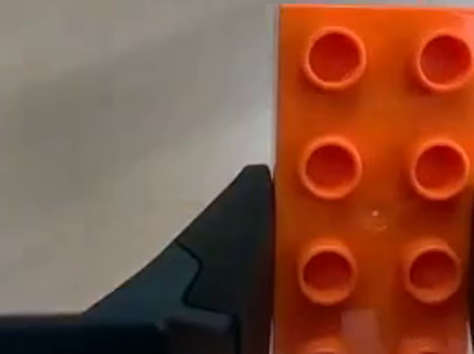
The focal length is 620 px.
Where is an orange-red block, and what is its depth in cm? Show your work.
Position in the image: (382, 65)
Endpoints: (278, 204), (471, 208)
Apparent size = sqrt((471 - 278)^2 + (208 - 204)^2) = 193 px
Physical size: about 2.8 cm
Distance = focal length * physical size / apparent size = 620 * 2.8 / 193 = 9.0 cm
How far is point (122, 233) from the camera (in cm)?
20.1
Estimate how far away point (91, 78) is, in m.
0.202
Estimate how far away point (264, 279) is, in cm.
8.6
